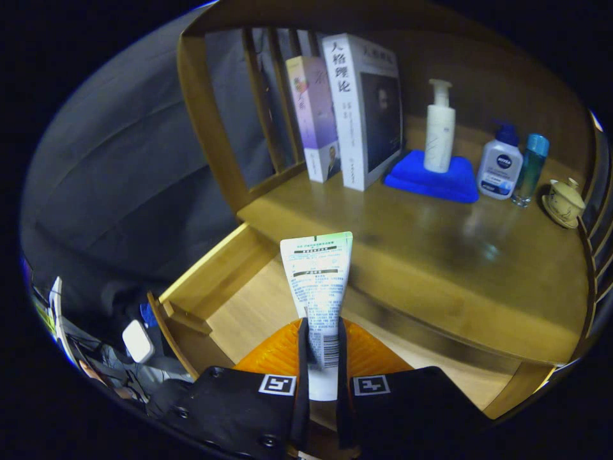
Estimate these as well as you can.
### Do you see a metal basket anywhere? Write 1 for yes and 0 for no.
0

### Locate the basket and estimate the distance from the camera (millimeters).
no basket in this image

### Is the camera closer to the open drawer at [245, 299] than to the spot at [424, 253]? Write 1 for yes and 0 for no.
0

